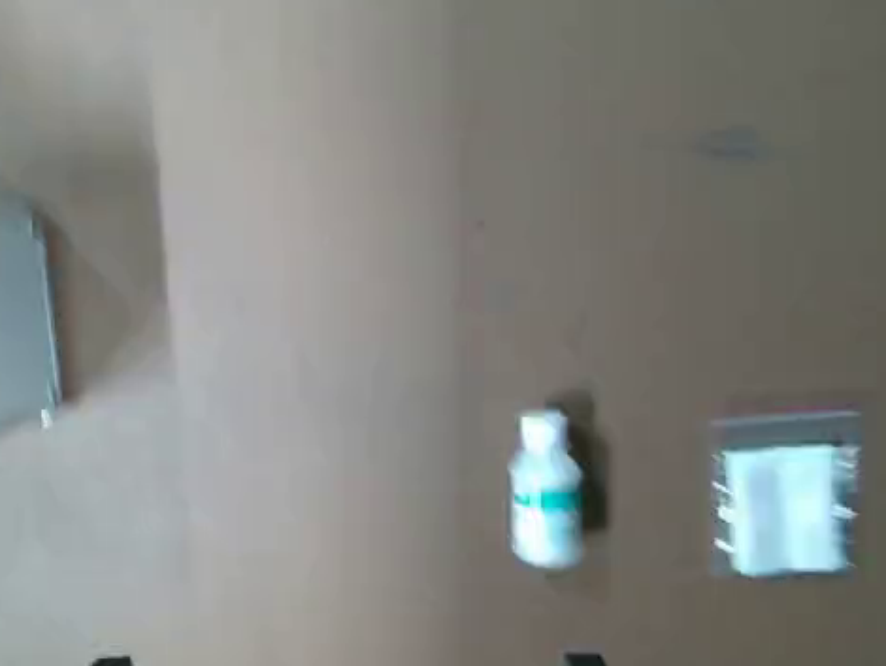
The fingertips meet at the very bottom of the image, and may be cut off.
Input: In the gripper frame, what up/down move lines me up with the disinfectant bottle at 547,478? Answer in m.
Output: down 0.03 metres
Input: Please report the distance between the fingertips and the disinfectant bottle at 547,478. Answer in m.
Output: about 0.35 metres
